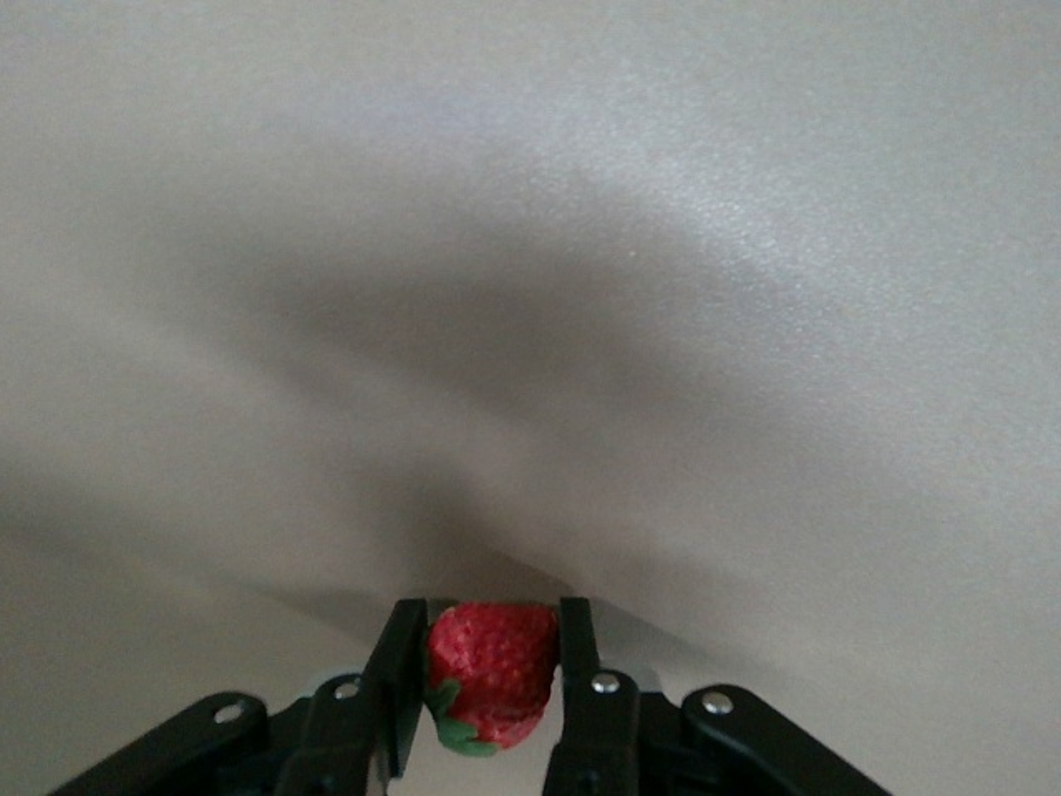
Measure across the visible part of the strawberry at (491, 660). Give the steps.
Real size ≈ 3.0 cm
Endpoints: (489, 754), (493, 605)
Size in pixels = √((493 − 489)² + (754 − 605)²) = 149 px
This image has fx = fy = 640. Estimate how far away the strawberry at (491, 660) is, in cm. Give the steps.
Distance = focal length × real size / size in pixels = 640 × 3.0 / 149 = 12.9 cm
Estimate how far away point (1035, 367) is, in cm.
12.7
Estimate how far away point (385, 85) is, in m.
0.124
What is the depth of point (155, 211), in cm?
13.4
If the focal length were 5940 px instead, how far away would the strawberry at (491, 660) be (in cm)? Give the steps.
Distance = focal length × real size / size in pixels = 5940 × 3.0 / 149 = 119.6 cm
